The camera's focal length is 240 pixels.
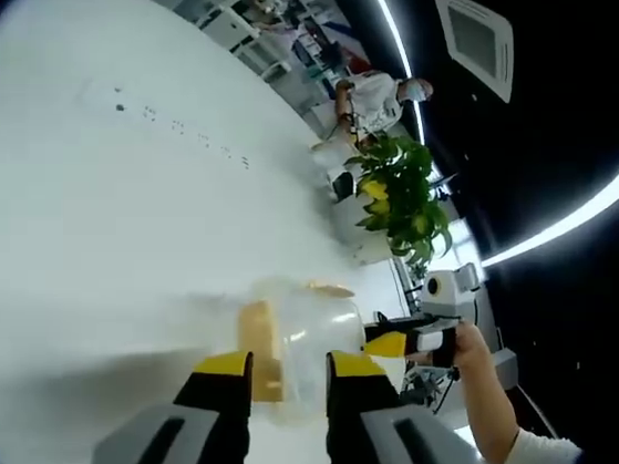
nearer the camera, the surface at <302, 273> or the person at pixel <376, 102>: the surface at <302, 273>
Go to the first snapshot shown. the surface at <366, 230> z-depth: 58.8 centimetres
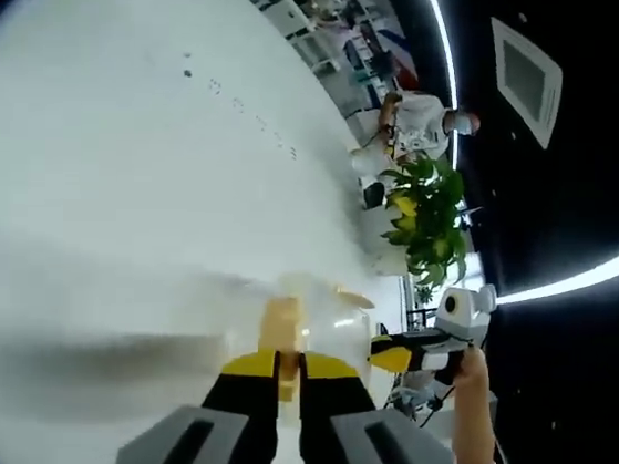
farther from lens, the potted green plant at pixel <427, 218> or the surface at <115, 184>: the potted green plant at pixel <427, 218>
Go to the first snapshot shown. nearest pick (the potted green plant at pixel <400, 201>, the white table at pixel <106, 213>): the white table
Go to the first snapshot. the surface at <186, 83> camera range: 28.6 centimetres
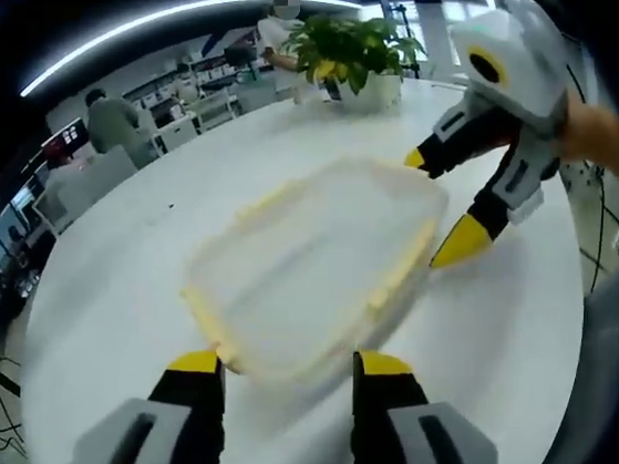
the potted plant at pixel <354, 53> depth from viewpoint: 45.6 centimetres
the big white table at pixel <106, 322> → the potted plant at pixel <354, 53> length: 72.2 centimetres
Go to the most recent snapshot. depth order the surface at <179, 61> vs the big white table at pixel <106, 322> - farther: the surface at <179, 61>
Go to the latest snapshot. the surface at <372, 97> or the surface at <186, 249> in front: the surface at <186, 249>
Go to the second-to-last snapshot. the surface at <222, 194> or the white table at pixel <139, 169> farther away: the surface at <222, 194>
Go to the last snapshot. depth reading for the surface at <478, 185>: 25.4 centimetres
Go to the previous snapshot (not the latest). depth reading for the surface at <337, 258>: 43.3 centimetres
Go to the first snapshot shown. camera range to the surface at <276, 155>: 47.9 centimetres
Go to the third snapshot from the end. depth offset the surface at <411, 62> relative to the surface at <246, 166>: 284.9 centimetres
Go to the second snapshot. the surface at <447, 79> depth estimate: 341.4 centimetres
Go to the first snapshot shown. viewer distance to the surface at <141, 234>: 14.6 centimetres
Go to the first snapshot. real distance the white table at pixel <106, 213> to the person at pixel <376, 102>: 140.0 centimetres
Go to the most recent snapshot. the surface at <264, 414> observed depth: 11.5 centimetres
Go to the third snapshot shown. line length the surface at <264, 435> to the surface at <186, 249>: 22.9 centimetres
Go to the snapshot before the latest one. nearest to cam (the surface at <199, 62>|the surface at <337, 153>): the surface at <199, 62>
